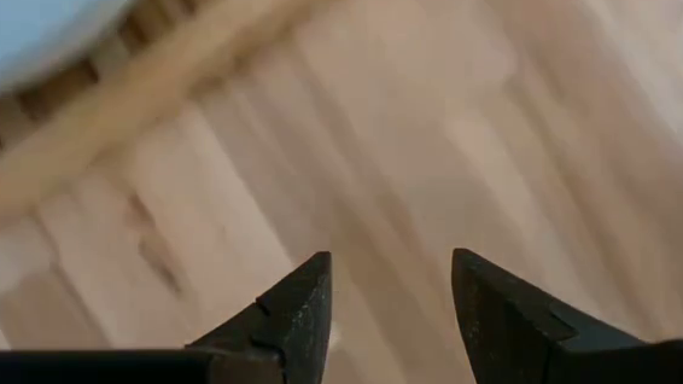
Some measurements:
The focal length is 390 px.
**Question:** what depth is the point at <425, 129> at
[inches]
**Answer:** Approx. 6.5 inches.

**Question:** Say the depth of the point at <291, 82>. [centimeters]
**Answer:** Approx. 17.3 centimeters.

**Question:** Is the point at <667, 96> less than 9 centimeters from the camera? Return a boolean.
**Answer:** False

